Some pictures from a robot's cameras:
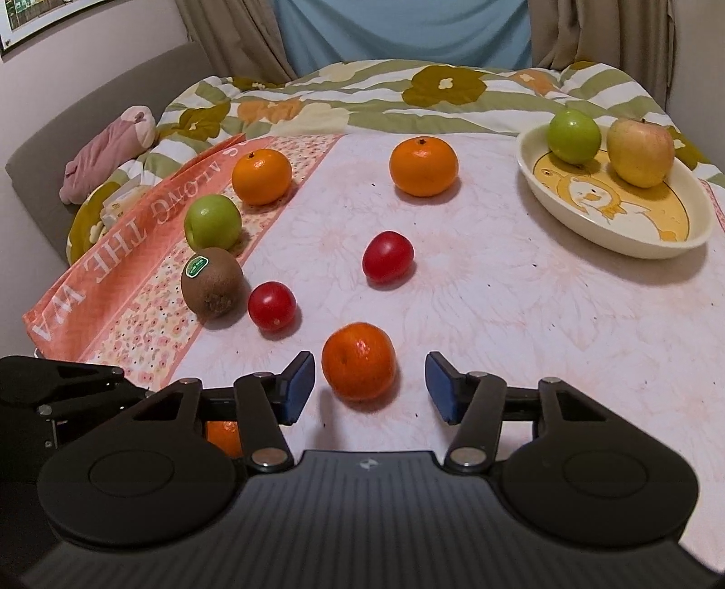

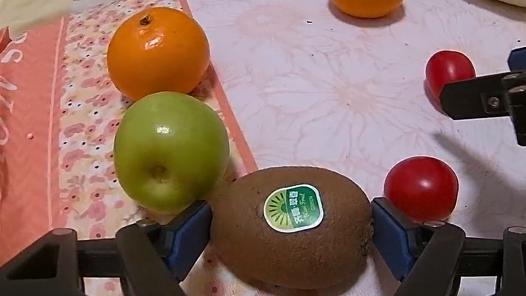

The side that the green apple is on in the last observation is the left.
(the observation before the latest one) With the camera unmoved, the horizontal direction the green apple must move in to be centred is right.
